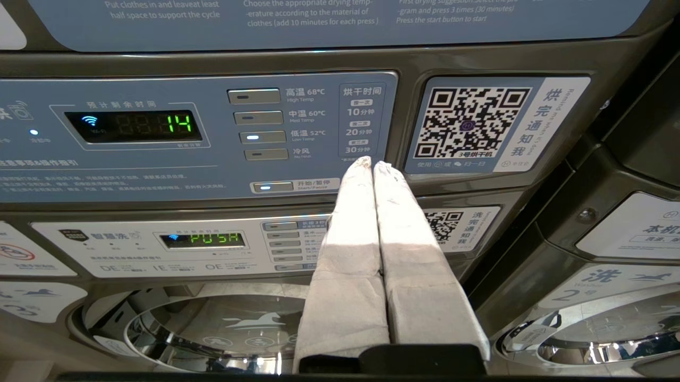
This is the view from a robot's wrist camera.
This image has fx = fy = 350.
What's the distance to the spot at pixel 581,276 from the camera position, in mm?
The spot at pixel 581,276 has a depth from the camera of 432 mm.
How far back from the lens is the control panel at 159,132, in mm?
The control panel at 159,132 sits 205 mm from the camera.
Does the gap between the lens and the spot at pixel 616,308 exceed 230 mm?
yes
Judging by depth only, is the spot at pixel 532,59 nearer to the viewer than the spot at pixel 500,122?
yes
Quick one: depth of the spot at pixel 571,255, in mm?
The spot at pixel 571,255 lies at roughly 407 mm from the camera.
Find the depth of the spot at pixel 140,125. In mm, please.
The distance from the camera to the spot at pixel 140,125 comes out to 201 mm.
Can you tell how far the spot at pixel 422,106 is from the camera, in mm?
The range from the camera to the spot at pixel 422,106 is 211 mm.
